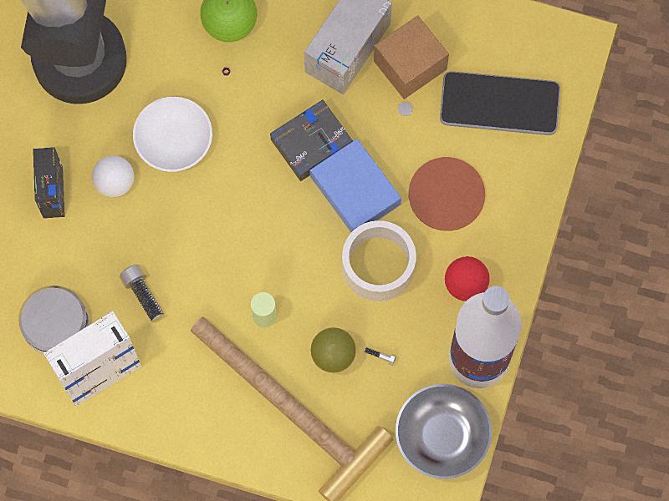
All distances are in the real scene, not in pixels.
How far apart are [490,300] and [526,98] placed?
0.461 m

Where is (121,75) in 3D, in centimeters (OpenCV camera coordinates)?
(-27.8, -22.9, 273.3)

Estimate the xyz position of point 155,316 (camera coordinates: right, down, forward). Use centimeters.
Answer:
(-22.6, 8.3, 263.3)

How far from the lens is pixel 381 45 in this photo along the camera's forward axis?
2.694 meters

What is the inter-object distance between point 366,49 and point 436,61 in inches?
3.73

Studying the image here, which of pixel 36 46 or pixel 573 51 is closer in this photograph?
pixel 36 46

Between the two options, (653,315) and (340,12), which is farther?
(653,315)

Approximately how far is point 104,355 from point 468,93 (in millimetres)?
607

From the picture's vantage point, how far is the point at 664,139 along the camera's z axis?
12.029 feet

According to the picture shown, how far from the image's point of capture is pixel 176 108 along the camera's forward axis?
2719mm

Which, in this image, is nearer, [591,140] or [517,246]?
[517,246]

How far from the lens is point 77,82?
270.6cm

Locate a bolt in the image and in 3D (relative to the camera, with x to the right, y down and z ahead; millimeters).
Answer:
[141,290], at (-243, 51, 2641)

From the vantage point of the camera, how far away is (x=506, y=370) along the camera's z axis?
2.616 meters

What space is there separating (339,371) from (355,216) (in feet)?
0.663

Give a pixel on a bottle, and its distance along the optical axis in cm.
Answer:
[484,338], 242.8 cm

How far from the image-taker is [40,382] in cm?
263.3

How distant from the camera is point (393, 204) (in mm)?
2669

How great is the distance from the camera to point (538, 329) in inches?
140.66
